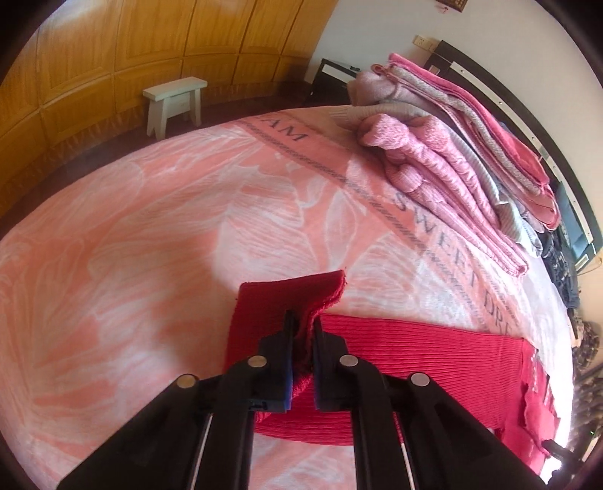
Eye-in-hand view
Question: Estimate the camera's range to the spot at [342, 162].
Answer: 31.5 cm

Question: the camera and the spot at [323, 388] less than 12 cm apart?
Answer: yes

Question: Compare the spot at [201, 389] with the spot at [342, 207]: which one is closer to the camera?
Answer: the spot at [201, 389]

